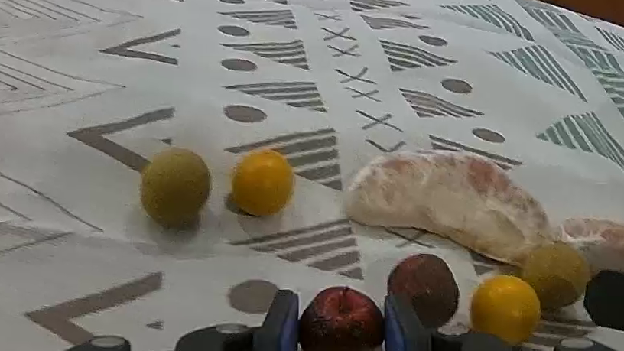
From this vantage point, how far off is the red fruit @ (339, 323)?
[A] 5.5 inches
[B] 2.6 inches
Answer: A
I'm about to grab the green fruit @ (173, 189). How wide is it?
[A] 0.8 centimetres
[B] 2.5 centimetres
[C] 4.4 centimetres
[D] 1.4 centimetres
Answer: B
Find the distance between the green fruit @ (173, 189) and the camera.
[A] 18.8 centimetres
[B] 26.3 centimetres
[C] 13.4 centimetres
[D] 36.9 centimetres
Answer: A
